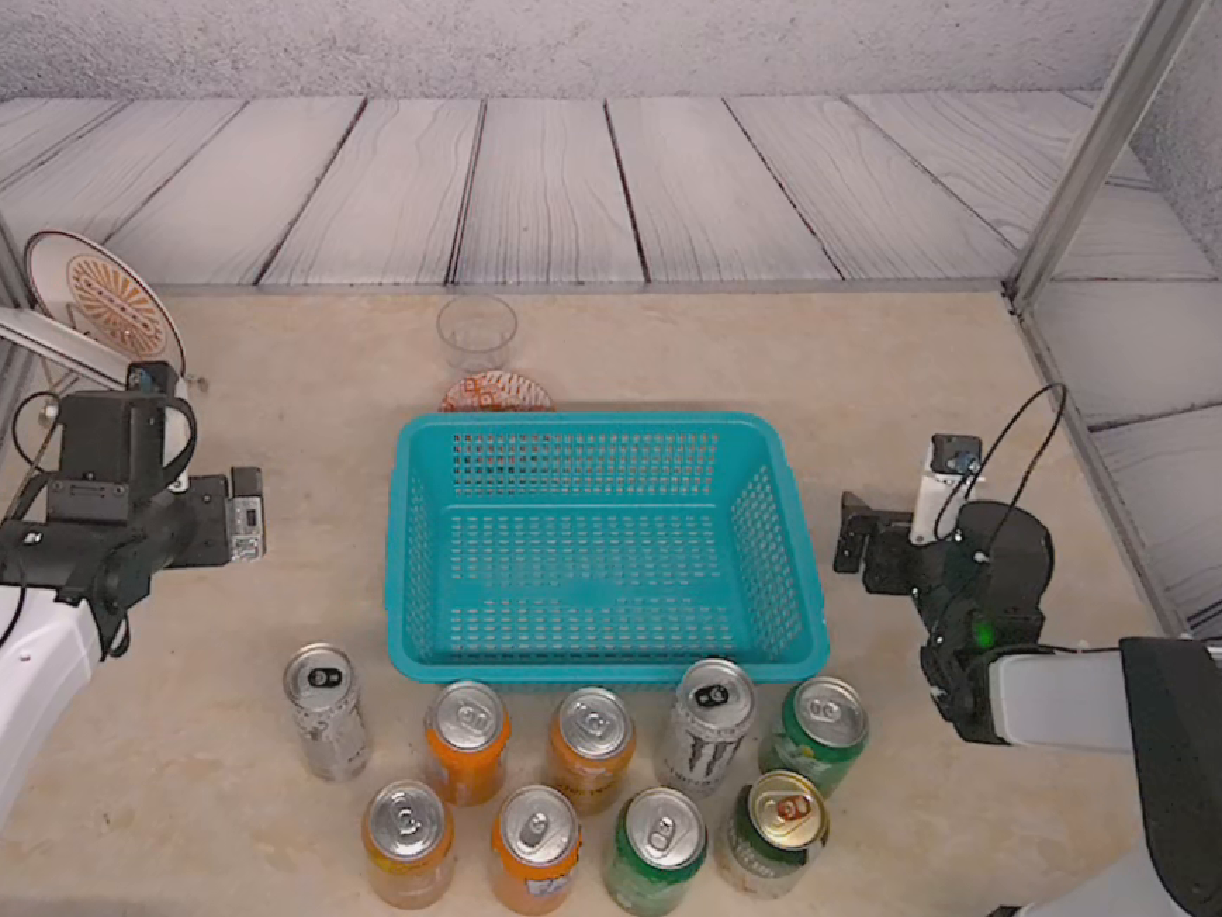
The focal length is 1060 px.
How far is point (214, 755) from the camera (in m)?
0.884
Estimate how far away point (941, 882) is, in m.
0.824
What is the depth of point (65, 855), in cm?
83.9
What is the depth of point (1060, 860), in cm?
82.9
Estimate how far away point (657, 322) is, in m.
1.211
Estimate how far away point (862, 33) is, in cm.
102.6
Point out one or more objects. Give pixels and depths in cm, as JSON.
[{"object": "white monster energy can", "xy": [708, 730], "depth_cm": 75.9}, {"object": "teal plastic basket", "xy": [547, 550], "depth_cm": 102.0}, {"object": "brown gold drink can", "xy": [778, 822], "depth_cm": 74.5}, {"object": "silver drink can", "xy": [325, 691], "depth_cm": 78.0}, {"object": "red patterned bowl", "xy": [478, 391], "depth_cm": 108.8}, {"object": "clear plastic cup", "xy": [476, 332], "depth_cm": 115.9}]
